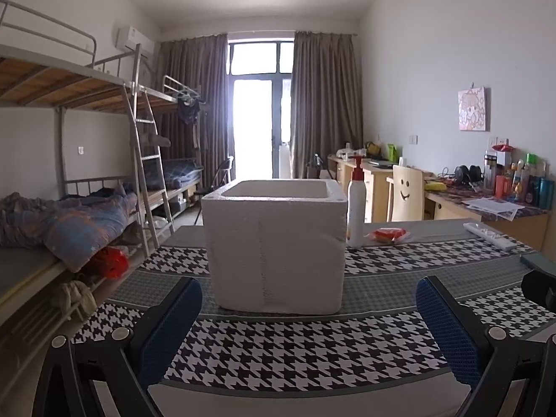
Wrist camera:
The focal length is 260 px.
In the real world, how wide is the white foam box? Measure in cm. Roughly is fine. 18
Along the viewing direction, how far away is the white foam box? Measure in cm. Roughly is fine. 31
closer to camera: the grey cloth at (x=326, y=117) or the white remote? white remote
